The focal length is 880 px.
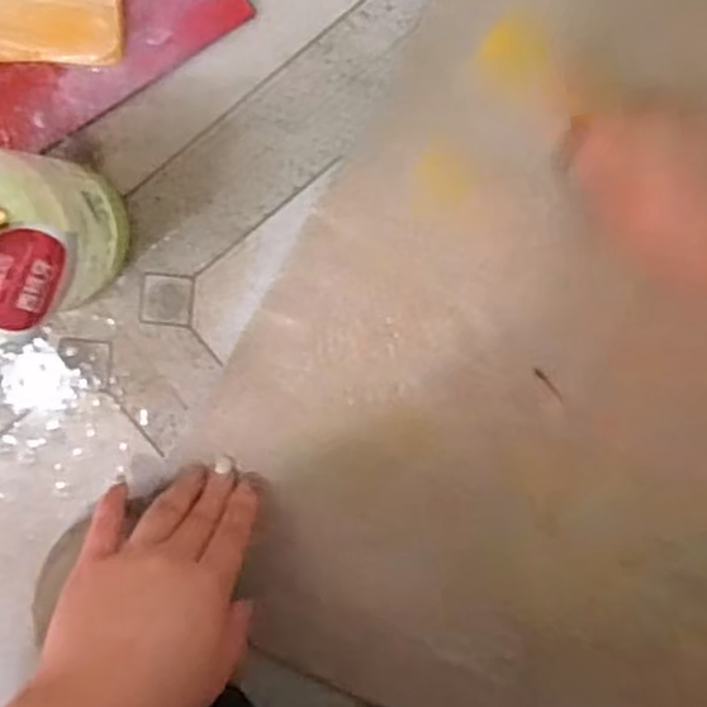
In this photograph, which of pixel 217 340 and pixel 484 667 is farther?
pixel 484 667

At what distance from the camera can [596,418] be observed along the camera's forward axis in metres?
0.48

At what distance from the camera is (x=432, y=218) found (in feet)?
1.48

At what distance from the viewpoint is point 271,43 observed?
43.2 cm

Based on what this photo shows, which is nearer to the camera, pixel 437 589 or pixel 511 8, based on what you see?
pixel 511 8

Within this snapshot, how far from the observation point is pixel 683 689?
526 mm

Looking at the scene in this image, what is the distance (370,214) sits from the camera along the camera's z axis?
45.0 cm

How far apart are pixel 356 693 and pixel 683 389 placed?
239mm

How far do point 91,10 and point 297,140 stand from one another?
0.12m

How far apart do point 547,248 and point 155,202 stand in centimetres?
20.1

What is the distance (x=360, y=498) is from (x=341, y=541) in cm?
2.7

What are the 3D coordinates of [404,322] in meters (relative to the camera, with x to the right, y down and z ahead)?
(0.025, -0.017, 0.459)

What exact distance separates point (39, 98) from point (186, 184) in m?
0.09

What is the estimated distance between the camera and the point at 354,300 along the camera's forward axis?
45.5 cm

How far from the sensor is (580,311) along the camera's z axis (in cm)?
46.5

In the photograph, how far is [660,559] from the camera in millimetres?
507

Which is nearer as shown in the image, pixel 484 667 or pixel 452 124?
pixel 452 124

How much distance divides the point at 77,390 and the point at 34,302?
0.18 m

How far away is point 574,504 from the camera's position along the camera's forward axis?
1.619ft

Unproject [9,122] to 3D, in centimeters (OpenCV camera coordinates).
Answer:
(-17.3, -11.6, 41.8)

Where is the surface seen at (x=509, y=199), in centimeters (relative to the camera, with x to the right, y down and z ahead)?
(7.8, -7.9, 44.9)
